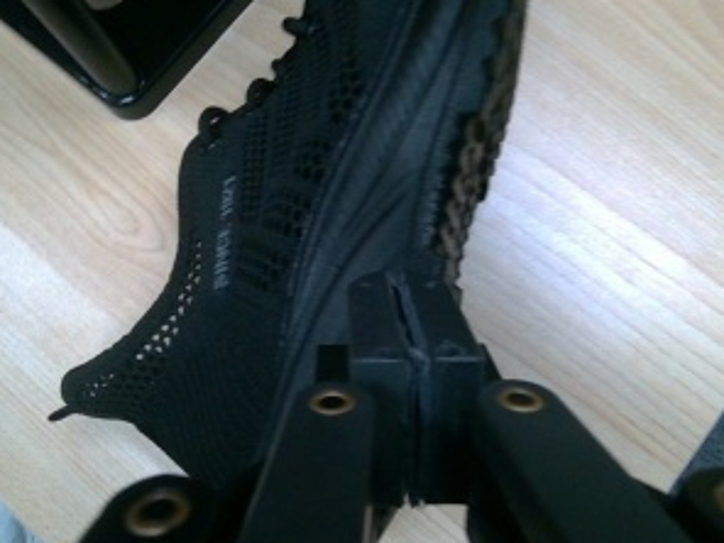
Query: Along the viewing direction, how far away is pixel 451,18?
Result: Maybe 5.4 inches.
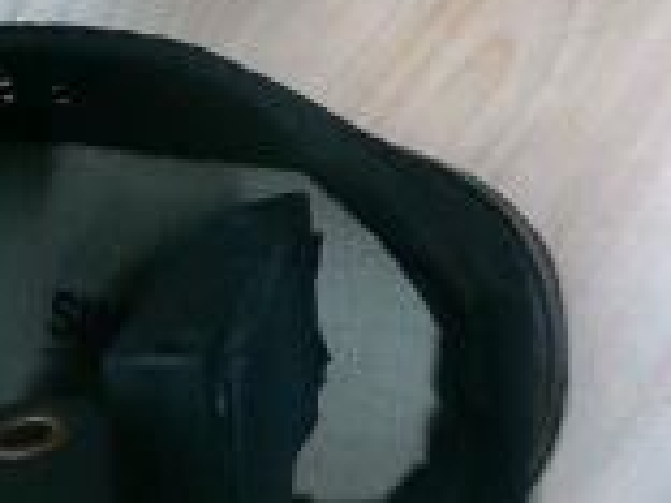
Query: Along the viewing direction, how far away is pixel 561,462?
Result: Maybe 7.5 inches.
